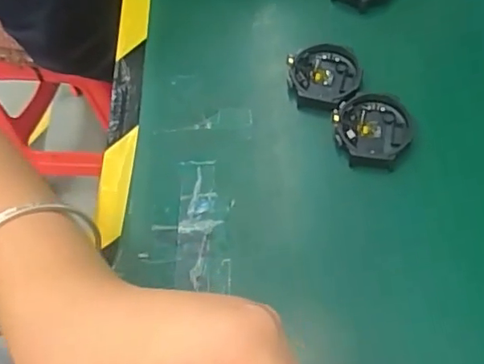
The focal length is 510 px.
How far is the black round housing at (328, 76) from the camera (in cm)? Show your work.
Edges: (287, 74), (362, 74)
Actual size ≈ 5.1 cm
Size in pixels = 362 - 287 = 75 px
Distance from the camera = focal length * actual size / size in pixels = 510 * 5.1 / 75 = 34.7 cm
